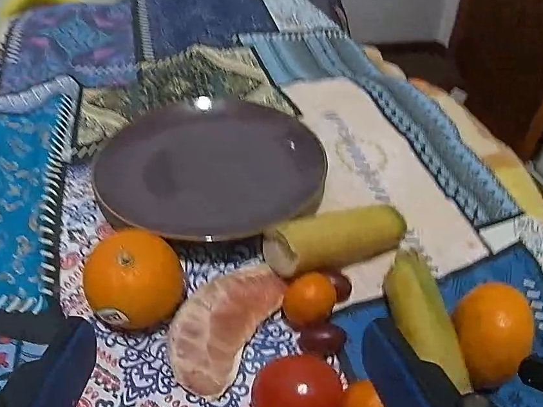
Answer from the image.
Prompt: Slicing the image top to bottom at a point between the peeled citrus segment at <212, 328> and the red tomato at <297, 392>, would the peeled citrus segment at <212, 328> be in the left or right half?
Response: left

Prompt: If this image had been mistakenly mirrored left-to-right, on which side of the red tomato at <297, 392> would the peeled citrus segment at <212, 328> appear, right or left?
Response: right

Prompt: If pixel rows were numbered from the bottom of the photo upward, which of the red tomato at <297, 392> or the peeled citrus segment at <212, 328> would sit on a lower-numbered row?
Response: the red tomato

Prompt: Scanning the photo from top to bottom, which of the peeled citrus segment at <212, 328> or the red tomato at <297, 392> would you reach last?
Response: the red tomato

